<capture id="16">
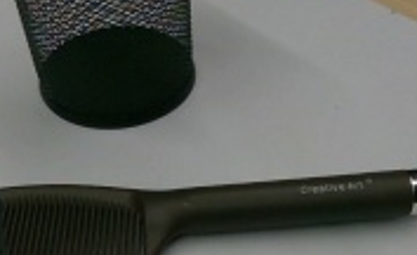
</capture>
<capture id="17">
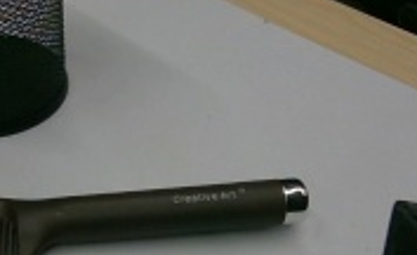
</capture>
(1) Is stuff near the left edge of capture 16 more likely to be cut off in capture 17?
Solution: yes
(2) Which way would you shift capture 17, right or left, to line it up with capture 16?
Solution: right
